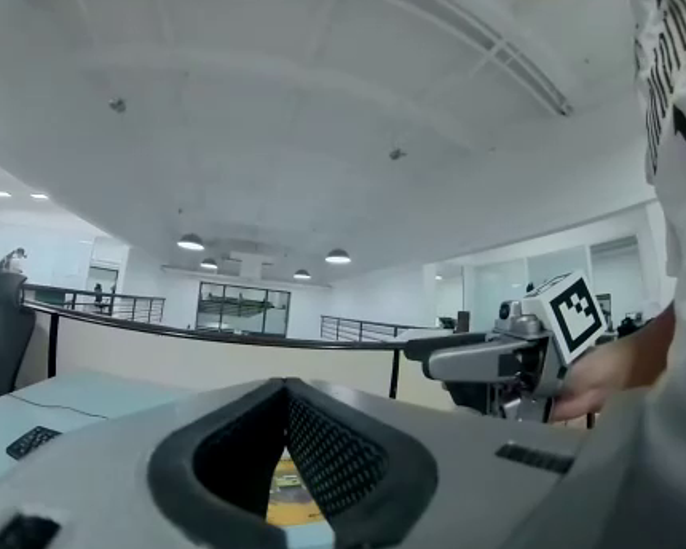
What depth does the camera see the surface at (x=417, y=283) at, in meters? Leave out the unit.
5.085
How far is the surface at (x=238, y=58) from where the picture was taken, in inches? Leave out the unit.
70.2
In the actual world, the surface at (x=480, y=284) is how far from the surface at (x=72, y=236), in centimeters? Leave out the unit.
918.2
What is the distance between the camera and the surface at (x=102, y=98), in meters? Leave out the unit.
1.562
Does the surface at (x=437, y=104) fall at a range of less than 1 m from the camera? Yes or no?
No
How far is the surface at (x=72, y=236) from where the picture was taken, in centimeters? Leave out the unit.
306.3
